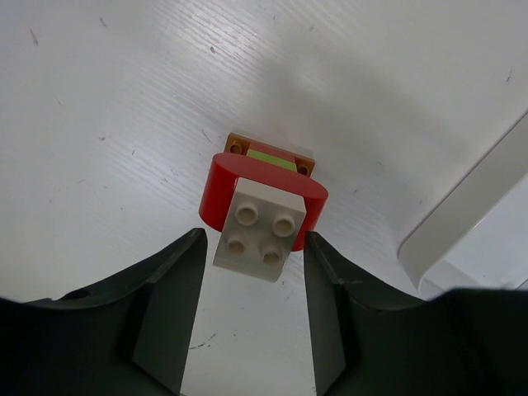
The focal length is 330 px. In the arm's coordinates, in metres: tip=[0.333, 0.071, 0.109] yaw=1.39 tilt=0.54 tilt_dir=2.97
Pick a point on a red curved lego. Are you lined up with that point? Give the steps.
Red curved lego: at (229, 167)
Spot straight below the gripper: (250, 237)
Error right in the picture ~ -0.011 m
Error up in the picture ~ 0.028 m
Picture right, in the arm's axes = (cos(yaw), sin(yaw)) = (cos(1.39), sin(1.39)) = (0.180, 0.984)
Picture up, in the arm's axes = (-sin(yaw), cos(yaw)) = (-0.984, 0.180)
Move = error right * picture right + error up * picture up = -0.011 * (0.180, 0.984) + 0.028 * (-0.984, 0.180) = (-0.030, -0.006) m
New position = tip + move = (0.333, 0.071) + (-0.030, -0.006) = (0.303, 0.065) m
Length of the move = sqrt((-0.030)**2 + (-0.006)**2) = 0.031 m
Lined up (within 0.02 m)? 0.031 >= 0.02, so no
